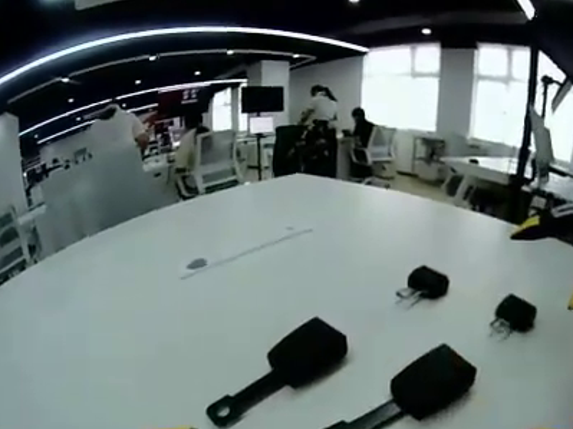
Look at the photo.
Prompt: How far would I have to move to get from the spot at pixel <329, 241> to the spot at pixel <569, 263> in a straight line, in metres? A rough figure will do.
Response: 0.5 m

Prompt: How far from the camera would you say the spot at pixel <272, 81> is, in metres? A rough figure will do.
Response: 6.1 m

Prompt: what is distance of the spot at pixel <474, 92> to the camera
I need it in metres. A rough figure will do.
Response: 3.7 m

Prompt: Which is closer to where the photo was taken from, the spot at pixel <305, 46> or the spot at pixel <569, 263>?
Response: The spot at pixel <569, 263>

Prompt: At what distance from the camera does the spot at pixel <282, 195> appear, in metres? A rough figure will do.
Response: 1.0 m

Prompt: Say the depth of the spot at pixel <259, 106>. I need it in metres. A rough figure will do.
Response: 3.6 m

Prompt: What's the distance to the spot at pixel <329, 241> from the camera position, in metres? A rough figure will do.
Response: 0.6 m

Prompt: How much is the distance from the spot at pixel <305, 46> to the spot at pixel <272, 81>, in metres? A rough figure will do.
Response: 1.0 m

